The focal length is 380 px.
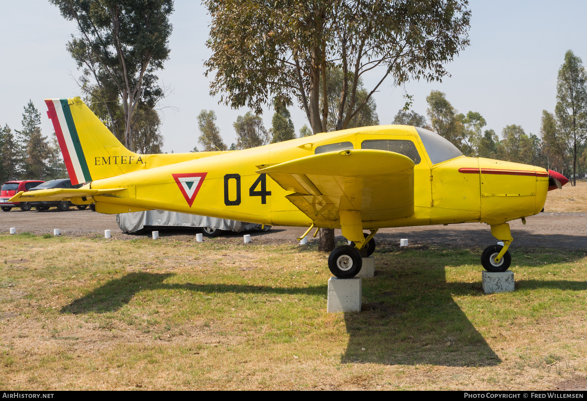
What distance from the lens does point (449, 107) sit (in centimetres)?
5062

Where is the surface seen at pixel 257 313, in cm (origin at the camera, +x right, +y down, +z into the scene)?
(-57, 179, 596)

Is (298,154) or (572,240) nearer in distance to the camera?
(298,154)

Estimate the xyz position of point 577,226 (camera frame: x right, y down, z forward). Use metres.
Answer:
(9.93, 0.90, 13.18)

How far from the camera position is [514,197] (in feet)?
20.9

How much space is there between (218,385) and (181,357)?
95 cm

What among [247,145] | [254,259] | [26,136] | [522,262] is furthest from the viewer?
[26,136]

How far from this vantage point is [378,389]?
351 centimetres

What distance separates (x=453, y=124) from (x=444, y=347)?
52689mm

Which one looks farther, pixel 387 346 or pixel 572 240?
pixel 572 240

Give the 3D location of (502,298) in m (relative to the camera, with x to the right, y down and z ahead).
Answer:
(3.34, 1.56, 6.04)

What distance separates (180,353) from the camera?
4.54 m

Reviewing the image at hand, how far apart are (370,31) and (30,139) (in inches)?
3323

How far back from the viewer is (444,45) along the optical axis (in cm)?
1061

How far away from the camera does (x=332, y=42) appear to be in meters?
9.98

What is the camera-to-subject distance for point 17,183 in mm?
26125

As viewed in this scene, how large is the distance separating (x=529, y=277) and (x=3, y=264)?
1174 cm

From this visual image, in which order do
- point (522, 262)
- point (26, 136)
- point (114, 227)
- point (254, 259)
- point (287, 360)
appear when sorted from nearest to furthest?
point (287, 360), point (522, 262), point (254, 259), point (114, 227), point (26, 136)

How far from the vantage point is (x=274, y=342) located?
4844 mm

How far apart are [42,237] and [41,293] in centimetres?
874

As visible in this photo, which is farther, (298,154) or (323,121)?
(323,121)

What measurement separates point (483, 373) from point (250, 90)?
29.1 feet

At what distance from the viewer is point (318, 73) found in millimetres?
10625
